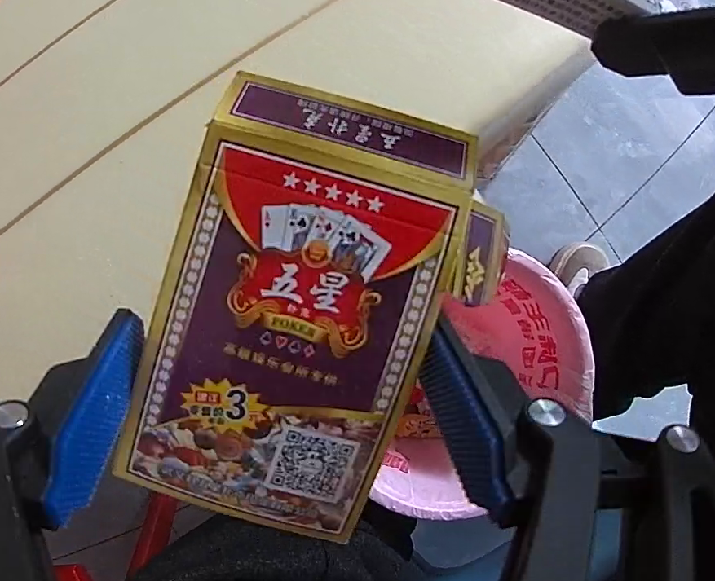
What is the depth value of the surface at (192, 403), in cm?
10.5
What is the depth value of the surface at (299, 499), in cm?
11.0
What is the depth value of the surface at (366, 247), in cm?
10.4
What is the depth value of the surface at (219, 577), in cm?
29.0
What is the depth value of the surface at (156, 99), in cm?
25.5
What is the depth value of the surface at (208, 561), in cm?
31.2
